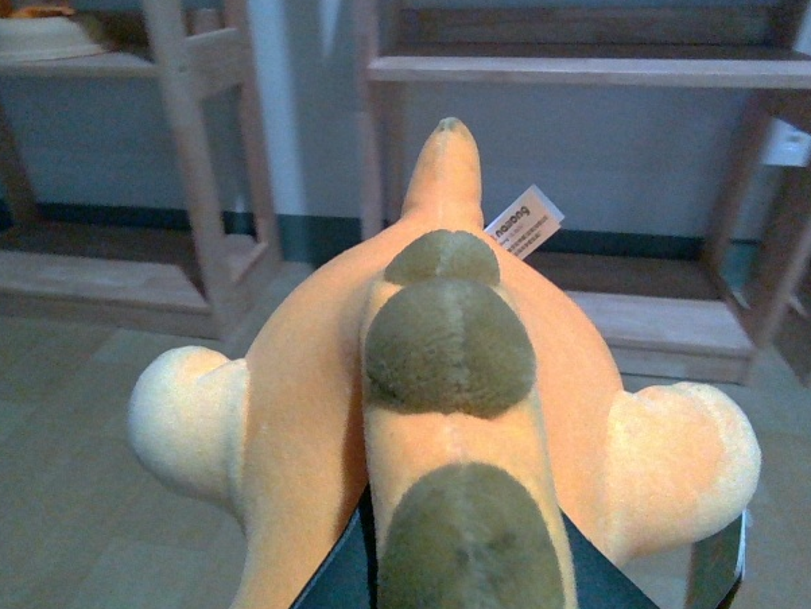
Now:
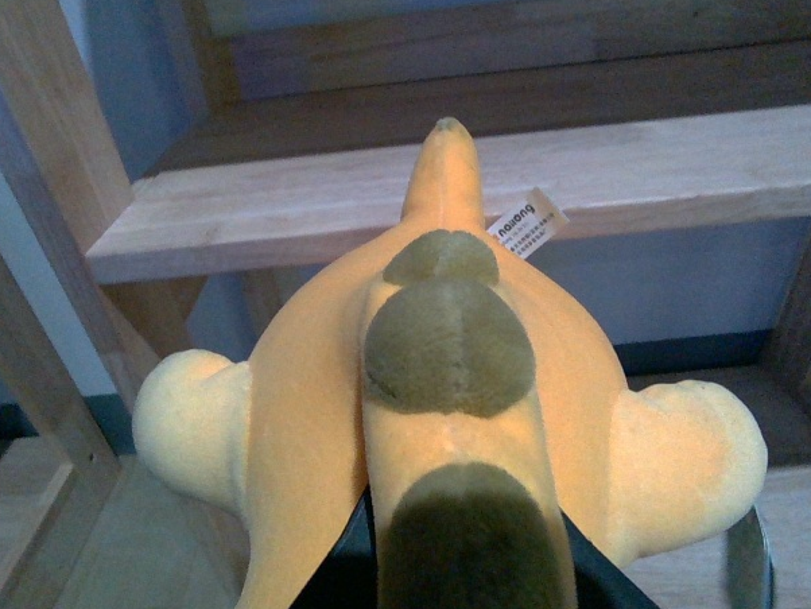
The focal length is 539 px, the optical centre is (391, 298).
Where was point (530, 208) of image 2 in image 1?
moved
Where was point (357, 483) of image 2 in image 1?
moved
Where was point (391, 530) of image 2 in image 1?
on the gripper
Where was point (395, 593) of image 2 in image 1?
on the gripper
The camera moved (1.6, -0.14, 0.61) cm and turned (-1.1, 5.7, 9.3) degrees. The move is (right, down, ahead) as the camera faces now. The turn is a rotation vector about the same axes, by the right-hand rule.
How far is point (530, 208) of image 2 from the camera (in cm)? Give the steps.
Match in image 1: it moved, so can't triangulate
Estimated depth ≈ 23.6 cm
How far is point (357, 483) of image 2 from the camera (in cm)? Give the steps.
Match in image 1: it moved, so can't triangulate
Estimated depth ≈ 10.2 cm
